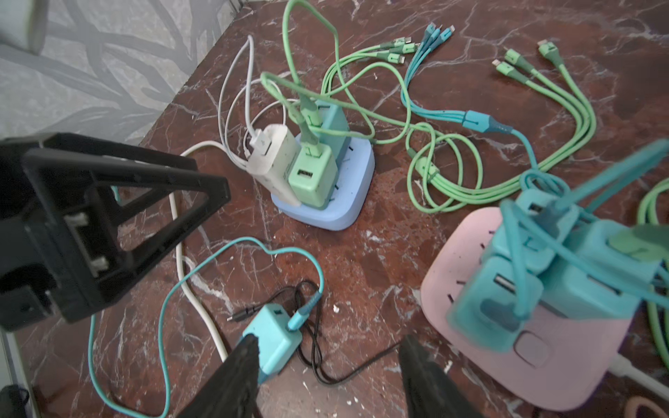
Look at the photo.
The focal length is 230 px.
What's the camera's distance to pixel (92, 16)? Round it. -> approximately 41 cm
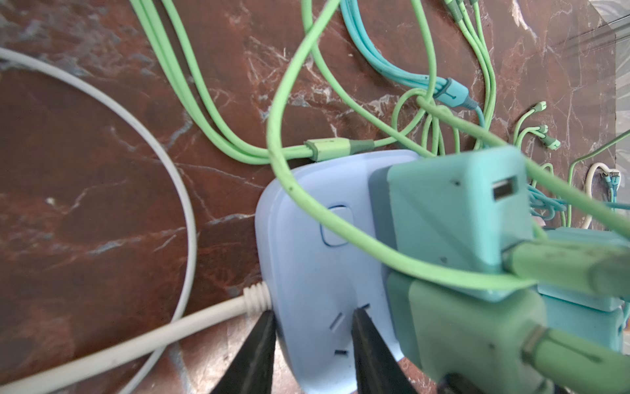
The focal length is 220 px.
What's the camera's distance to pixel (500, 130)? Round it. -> approximately 22 cm
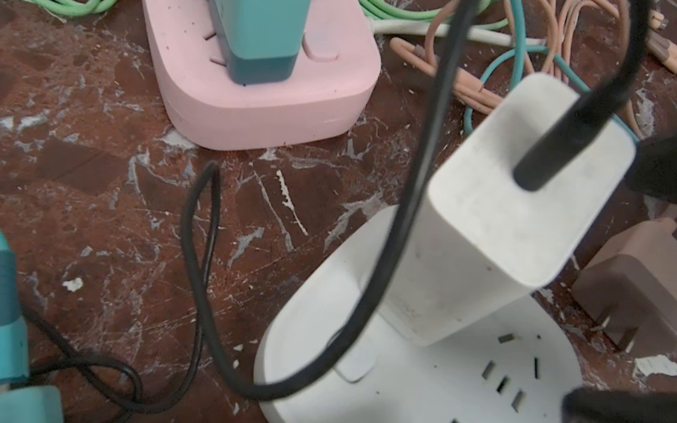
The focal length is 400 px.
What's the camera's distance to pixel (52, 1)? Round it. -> approximately 18 cm
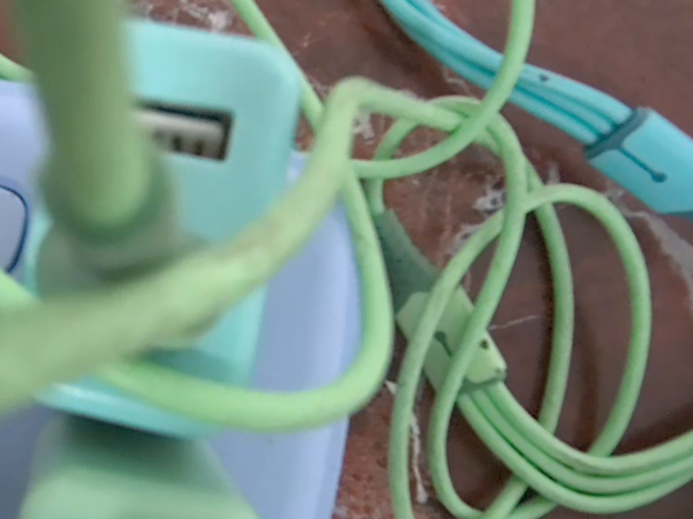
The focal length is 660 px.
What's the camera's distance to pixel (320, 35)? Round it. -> approximately 17 cm
